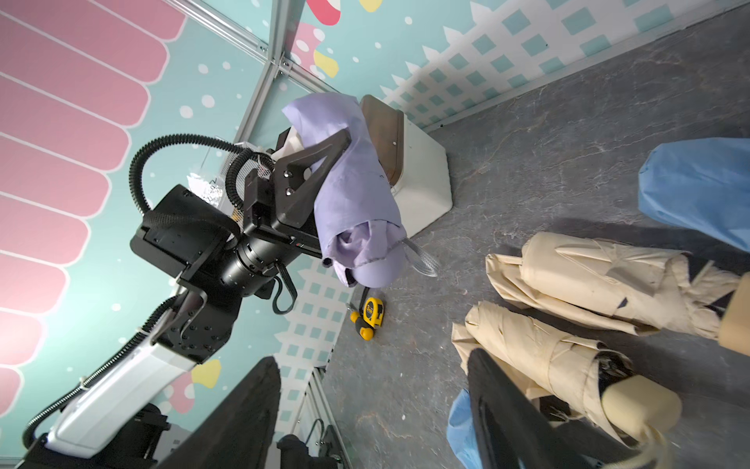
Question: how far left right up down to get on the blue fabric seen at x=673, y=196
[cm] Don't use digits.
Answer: right twenty-five centimetres, up one centimetre

